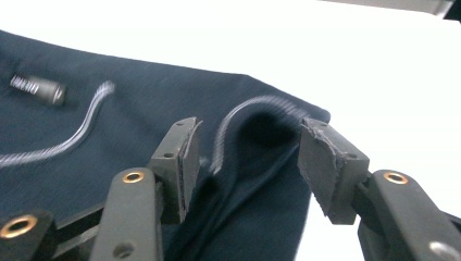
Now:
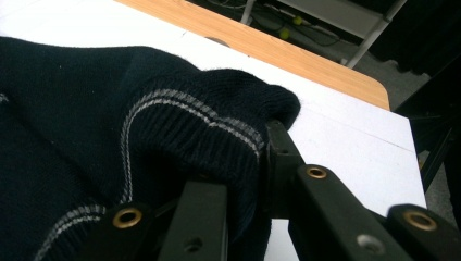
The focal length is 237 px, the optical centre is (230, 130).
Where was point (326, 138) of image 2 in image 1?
[378, 35]
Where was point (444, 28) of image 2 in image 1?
out of view
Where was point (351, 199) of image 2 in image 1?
on the gripper
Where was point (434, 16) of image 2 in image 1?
out of view
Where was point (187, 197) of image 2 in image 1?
on the gripper
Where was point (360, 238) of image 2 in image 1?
on the gripper
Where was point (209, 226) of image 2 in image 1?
on the gripper
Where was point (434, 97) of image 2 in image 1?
out of view
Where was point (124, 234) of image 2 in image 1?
on the gripper
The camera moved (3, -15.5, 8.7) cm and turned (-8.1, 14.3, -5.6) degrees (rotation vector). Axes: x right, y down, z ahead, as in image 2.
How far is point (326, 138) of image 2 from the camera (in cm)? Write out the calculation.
Match in image 1: (378, 35)
Lens distortion: small
With the camera's turn undone = (378, 35) rotated by (8.1, -14.3, 5.6) degrees = (321, 19)
Disparity in y = 19 - 138 = -119 px
Pixels from centre = 19 - 130 = -111 px
Depth = (focal length * move down - pixels from centre * move ahead) / disparity = (237 * (-15.5) - (-111) * 8.7) / (-119) = (-3673.5 - (-965.7)) / (-119) = -2707.8 / (-119) = 22.8 cm
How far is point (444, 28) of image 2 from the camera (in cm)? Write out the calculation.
Match in image 1: out of view, so can't triangulate
Estimated depth ≈ 151.4 cm
